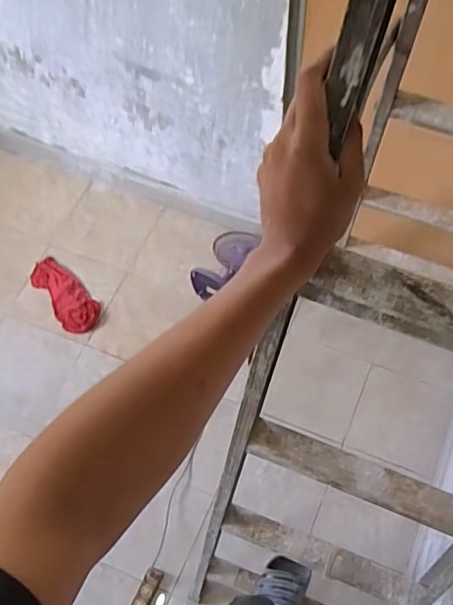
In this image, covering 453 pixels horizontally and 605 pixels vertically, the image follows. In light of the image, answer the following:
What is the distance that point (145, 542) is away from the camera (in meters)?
1.27

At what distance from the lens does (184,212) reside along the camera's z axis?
186.6cm

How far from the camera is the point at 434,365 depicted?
4.923ft

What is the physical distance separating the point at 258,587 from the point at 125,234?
1.22m

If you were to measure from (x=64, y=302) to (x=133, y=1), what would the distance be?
792 millimetres

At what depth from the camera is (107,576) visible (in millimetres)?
1269

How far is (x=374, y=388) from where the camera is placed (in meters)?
1.50

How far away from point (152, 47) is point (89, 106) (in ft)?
1.08

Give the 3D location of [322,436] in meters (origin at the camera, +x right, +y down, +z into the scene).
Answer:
(0.294, 0.416, 1.471)

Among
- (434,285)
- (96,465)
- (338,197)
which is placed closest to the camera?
(96,465)

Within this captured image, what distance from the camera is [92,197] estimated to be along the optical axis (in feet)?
6.06

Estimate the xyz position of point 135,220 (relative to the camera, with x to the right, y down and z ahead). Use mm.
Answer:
(-298, -237, 1830)

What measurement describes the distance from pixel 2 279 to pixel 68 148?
0.47m

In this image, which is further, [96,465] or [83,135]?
[83,135]

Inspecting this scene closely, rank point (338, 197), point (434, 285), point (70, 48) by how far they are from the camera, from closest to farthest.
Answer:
point (338, 197), point (434, 285), point (70, 48)

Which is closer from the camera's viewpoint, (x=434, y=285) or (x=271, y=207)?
(x=271, y=207)

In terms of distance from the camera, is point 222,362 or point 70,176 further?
point 70,176

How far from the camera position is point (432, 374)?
1496mm

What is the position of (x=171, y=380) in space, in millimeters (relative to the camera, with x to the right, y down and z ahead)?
(-33, 51, 309)

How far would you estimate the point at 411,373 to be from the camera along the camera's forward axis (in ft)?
4.94

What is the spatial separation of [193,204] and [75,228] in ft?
1.30

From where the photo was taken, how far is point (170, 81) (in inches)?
58.50

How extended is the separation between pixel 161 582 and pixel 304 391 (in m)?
0.70
